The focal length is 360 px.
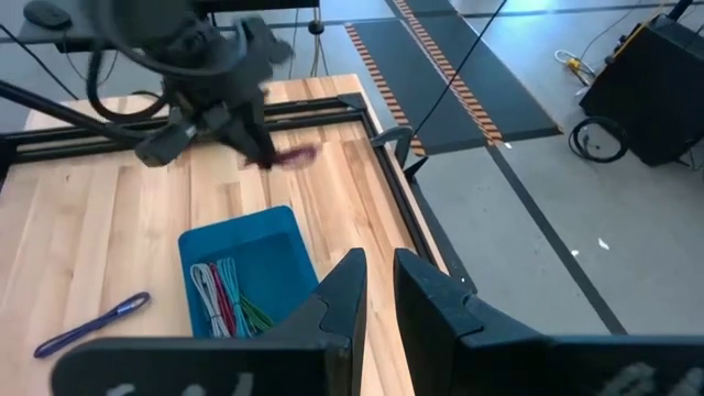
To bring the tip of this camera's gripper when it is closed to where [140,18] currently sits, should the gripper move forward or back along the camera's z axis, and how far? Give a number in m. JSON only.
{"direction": "forward", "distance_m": 0.125}

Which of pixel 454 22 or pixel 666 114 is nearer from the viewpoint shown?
pixel 666 114

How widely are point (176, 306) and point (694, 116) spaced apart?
2632 mm

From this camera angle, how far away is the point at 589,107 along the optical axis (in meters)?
2.441

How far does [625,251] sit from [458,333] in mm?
2229

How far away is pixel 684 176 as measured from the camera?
7.126 feet

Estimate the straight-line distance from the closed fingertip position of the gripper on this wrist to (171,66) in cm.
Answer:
27.8

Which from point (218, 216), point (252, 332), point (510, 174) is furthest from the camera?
point (510, 174)

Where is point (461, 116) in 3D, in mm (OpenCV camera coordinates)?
(734, -543, 2320)

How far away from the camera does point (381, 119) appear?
2213mm

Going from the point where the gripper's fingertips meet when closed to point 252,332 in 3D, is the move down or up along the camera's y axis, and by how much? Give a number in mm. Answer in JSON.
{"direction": "down", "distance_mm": 186}

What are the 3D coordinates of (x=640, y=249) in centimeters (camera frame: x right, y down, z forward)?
(149.6, 25.4, 181.2)

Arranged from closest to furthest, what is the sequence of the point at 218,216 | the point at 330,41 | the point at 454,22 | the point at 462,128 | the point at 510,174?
the point at 218,216
the point at 510,174
the point at 462,128
the point at 330,41
the point at 454,22

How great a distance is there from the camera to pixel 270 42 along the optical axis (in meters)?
0.349

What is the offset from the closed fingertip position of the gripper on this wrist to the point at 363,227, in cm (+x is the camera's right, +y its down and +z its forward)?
(1.8, 3.4, 57.4)

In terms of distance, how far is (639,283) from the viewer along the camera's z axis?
5.543 feet

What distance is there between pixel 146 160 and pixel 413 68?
8.346 ft

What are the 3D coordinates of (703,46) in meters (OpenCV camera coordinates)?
(1.901, -0.818, 1.909)

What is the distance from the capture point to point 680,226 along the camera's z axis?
1.927 m

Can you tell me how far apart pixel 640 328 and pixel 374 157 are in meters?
1.581

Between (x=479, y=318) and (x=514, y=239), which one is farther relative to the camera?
(x=514, y=239)

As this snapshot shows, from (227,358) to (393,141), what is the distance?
0.833 m

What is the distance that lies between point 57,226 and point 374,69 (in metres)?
2.254

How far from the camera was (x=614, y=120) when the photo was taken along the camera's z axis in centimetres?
230.8

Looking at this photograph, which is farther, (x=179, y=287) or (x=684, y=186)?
(x=684, y=186)

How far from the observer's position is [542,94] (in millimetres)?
2573

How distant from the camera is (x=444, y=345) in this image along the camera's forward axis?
6.6 centimetres
